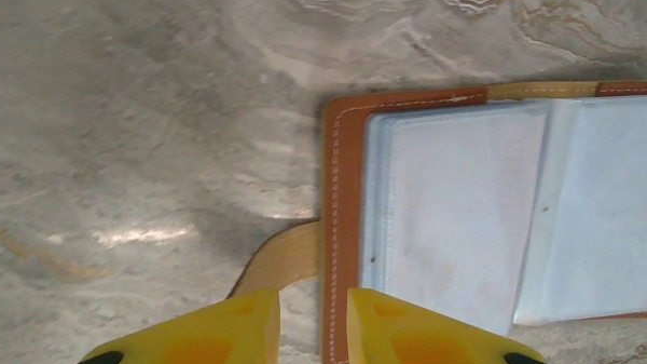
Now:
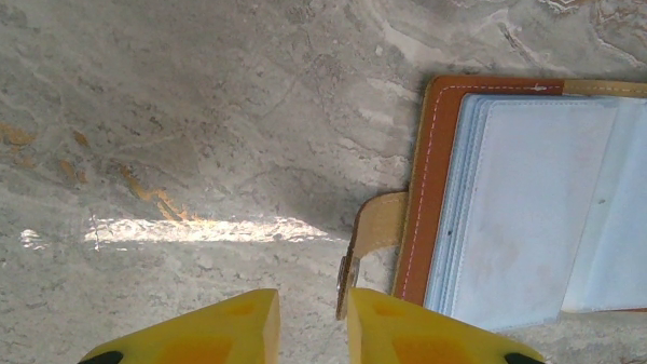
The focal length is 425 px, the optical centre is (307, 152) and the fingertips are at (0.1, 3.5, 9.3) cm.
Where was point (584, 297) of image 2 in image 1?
[541, 308]
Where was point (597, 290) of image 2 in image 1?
[554, 300]
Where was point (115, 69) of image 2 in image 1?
out of view
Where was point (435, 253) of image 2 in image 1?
[359, 281]
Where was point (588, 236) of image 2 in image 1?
[535, 246]
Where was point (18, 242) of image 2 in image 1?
out of view
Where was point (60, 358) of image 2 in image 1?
out of view
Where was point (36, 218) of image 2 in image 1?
out of view
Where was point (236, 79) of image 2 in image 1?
[104, 126]
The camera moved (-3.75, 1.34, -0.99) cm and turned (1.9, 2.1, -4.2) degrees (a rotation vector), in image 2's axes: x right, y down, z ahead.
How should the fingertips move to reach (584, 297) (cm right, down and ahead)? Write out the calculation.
Match in image 1: (541, 308)
Lens distortion: small
Corrected for the turn = (541, 308) rotated by (-1.9, -2.1, 4.2) degrees = (512, 337)
Shift in x = 512 − 584 = -72 px
Pixels from centre = 512 − 307 = 205 px
Depth = (focal length × move right − pixels from centre × move ahead) ÷ shift = (425 × (-3.75) − 205 × (-0.99)) ÷ (-72) = (-1593.75 − (-202.95)) ÷ (-72) = -1390.8 ÷ (-72) = 19.3 cm
Right of the camera ≈ 12.8 cm
Down from the camera ≈ 6.7 cm
From the fingertips = (right, down, depth) − fingertips = (12.8, 6.7, 19.3) − (0.1, 3.5, 9.3) = (12.7, 3.2, 10.0) cm
Between the fingers? no
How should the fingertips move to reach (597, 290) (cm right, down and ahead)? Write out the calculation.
Match in image 1: (554, 300)
Lens distortion: small
Corrected for the turn = (554, 300) rotated by (-1.9, -2.1, 4.2) degrees = (525, 330)
Shift in x = 525 − 597 = -72 px
Pixels from centre = 525 − 307 = 218 px
Depth = (focal length × move right − pixels from centre × move ahead) ÷ shift = (425 × (-3.75) − 218 × (-0.99)) ÷ (-72) = (-1593.75 − (-215.82)) ÷ (-72) = -1377.93 ÷ (-72) = 19.1 cm
Right of the camera ≈ 13.3 cm
Down from the camera ≈ 6.2 cm
From the fingertips = (right, down, depth) − fingertips = (13.3, 6.2, 19.1) − (0.1, 3.5, 9.3) = (13.2, 2.7, 9.8) cm
Between the fingers? no
